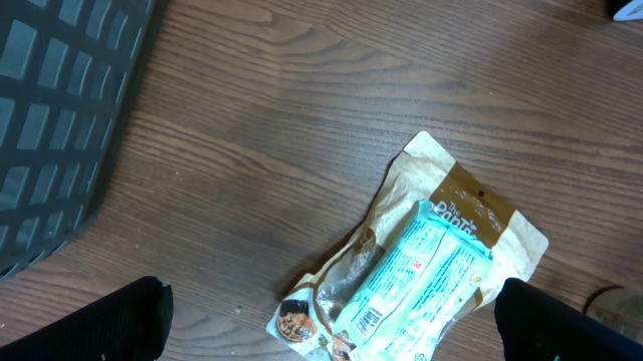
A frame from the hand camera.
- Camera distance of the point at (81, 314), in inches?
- Approximately 2.7 inches.
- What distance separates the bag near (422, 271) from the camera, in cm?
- 25.3 centimetres or so.
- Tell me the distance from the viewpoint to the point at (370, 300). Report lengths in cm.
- It's about 25.6 centimetres away.
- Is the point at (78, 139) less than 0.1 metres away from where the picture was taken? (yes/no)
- no
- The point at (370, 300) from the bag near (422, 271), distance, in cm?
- It comes to 4.7 centimetres.
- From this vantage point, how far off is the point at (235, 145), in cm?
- Estimated at 29.7 centimetres.
